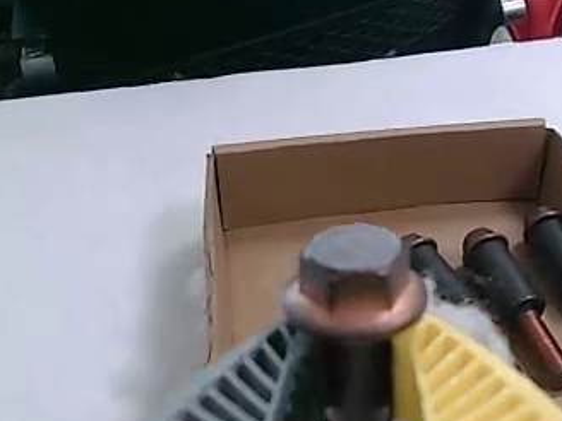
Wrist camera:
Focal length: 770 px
Distance between the surface at (496, 397) and the surface at (509, 16) please
(A) 715 millimetres (B) 1196 millimetres
=> A
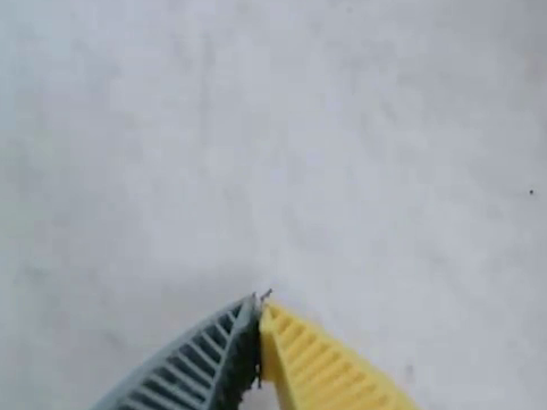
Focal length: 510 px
Distance between the surface at (282, 248) and the surface at (538, 191) please
(A) 69 millimetres (B) 139 millimetres
=> A
